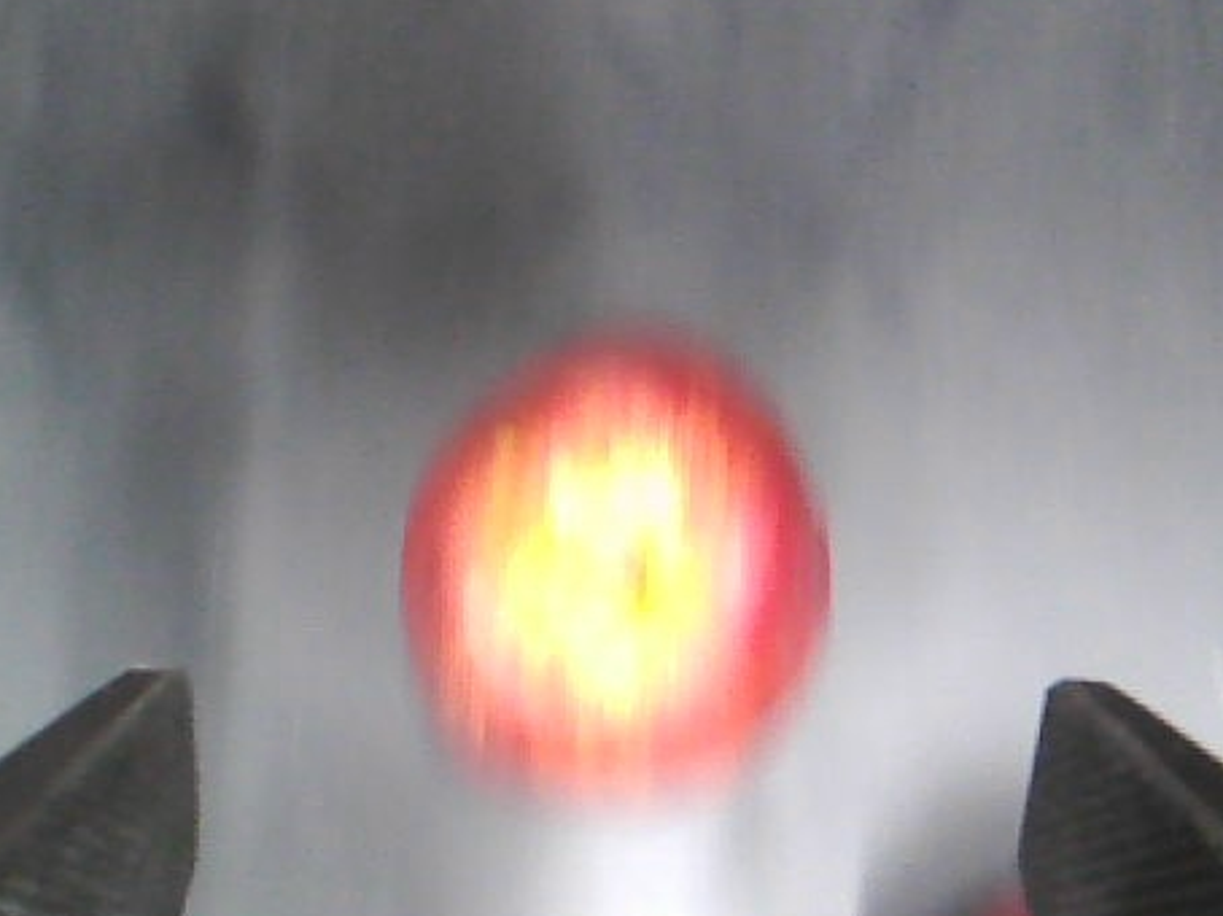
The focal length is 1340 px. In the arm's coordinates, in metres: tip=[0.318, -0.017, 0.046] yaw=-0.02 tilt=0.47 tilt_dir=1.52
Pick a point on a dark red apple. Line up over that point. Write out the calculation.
Dark red apple: pixel (615, 548)
Where the gripper would land: (610, 699)
Offset right in the picture ≈ 0.001 m
Offset up in the picture ≈ 0.021 m
Picture right, in the arm's axes = (cos(yaw), sin(yaw)) = (cos(-0.02), sin(-0.02)) = (1.000, -0.020)
Picture up, in the arm's axes = (-sin(yaw), cos(yaw)) = (0.020, 1.000)
Move = offset right × picture right + offset up × picture up = 0.001 × (1.000, -0.020) + 0.021 × (0.020, 1.000) = (0.001, 0.021) m
Goal = tip + move = (0.318, -0.017) + (0.001, 0.021) = (0.319, 0.004) m
Distance to move = √(0.001² + 0.021²) = 0.021 m
Lined up before the move (within 0.02 m)? 0.021 ≥ 0.02, so no
